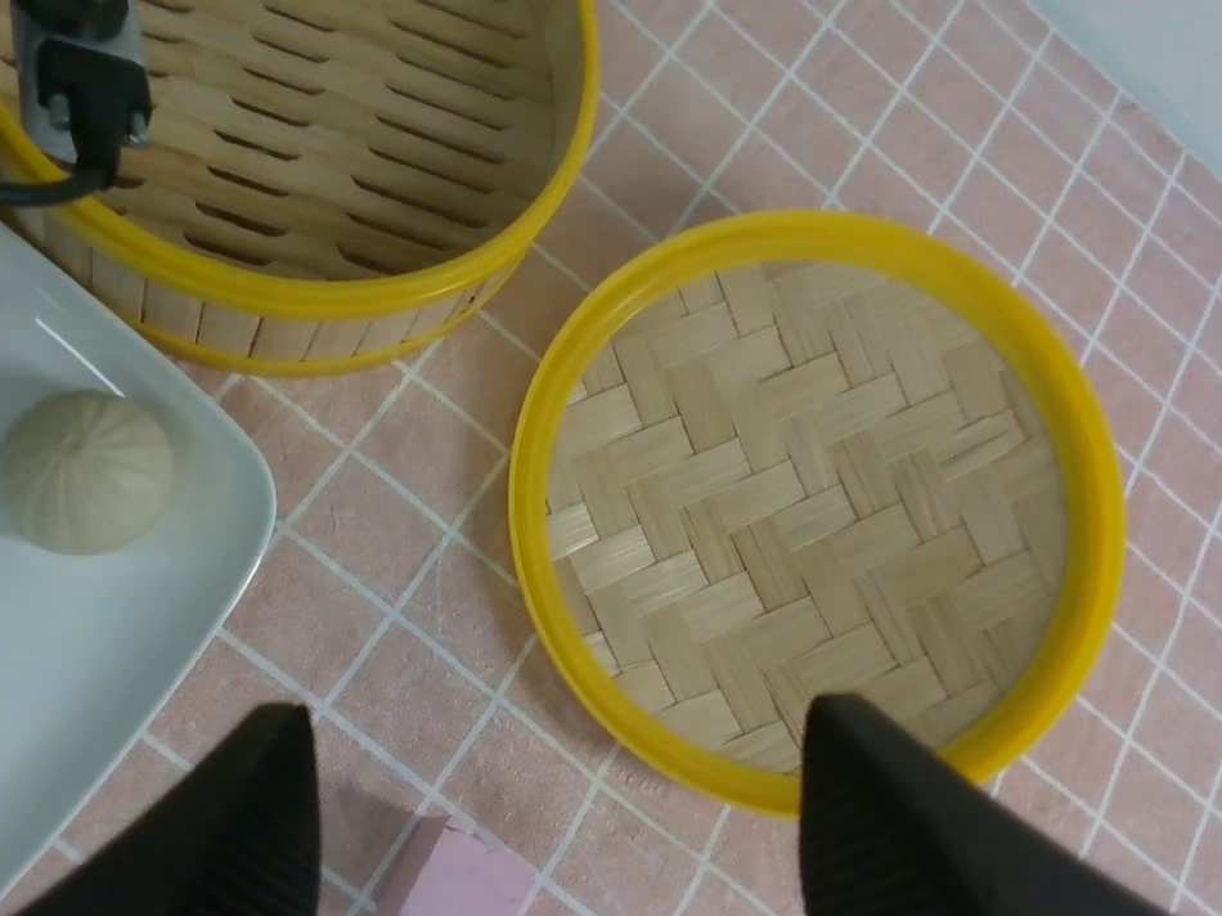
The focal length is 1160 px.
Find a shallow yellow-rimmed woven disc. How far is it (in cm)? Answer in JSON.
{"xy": [818, 493], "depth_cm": 45.7}
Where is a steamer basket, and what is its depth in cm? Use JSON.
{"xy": [326, 214], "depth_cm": 42.4}
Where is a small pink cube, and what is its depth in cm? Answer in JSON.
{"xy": [458, 883], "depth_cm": 36.6}
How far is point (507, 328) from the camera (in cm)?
46.6
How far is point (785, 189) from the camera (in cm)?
52.6
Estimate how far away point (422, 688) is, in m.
0.412
